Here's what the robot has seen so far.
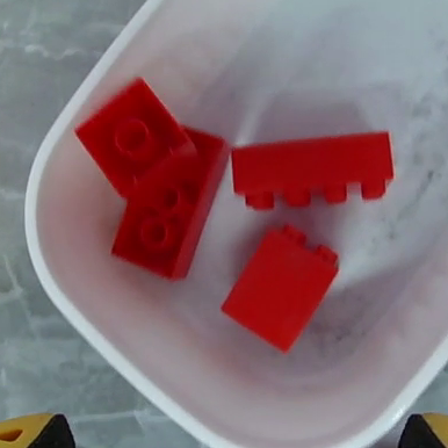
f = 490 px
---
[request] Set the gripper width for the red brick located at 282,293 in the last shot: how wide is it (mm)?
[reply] Roughly 32 mm
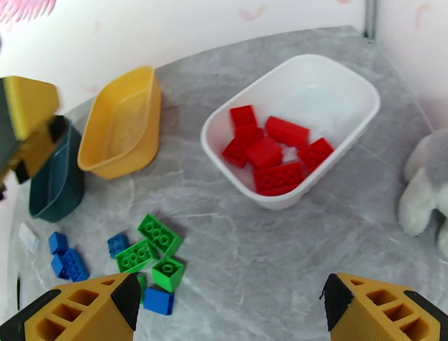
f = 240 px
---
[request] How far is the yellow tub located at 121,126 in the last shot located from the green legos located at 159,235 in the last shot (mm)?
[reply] Roughly 280 mm
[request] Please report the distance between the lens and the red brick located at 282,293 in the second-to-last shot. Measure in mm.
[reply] Roughly 184 mm
